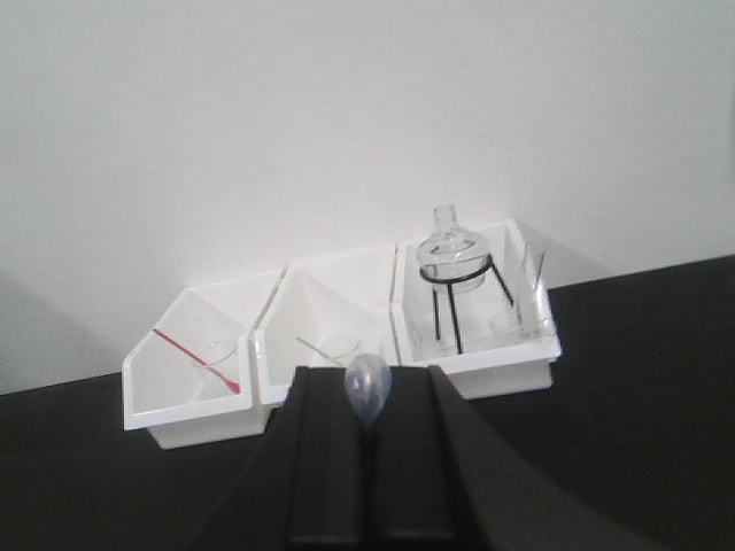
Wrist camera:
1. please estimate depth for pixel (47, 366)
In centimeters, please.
87.7 centimeters
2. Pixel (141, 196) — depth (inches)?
29.5 inches
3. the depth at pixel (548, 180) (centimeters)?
69.4 centimeters
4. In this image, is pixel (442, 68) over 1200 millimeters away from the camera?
No
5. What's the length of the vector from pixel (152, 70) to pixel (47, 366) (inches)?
19.5 inches
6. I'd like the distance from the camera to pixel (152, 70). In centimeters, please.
68.2 centimeters
